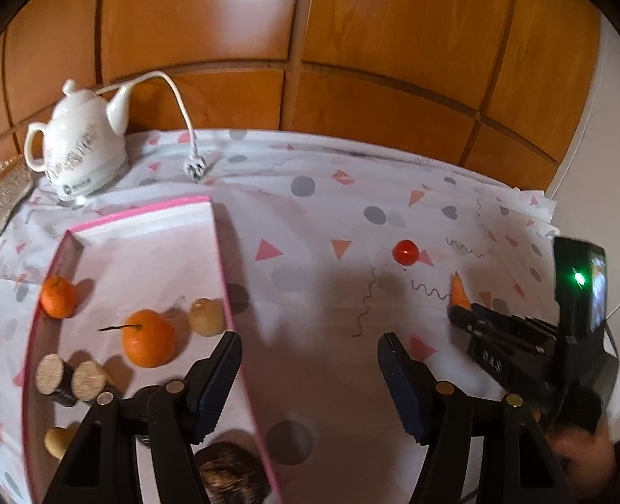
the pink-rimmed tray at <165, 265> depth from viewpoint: 209 millimetres.
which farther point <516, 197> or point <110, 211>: Point <516, 197>.
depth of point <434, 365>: 182 millimetres.
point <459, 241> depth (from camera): 319 millimetres.
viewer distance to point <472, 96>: 355 millimetres.
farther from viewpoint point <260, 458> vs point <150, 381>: Point <150, 381>.
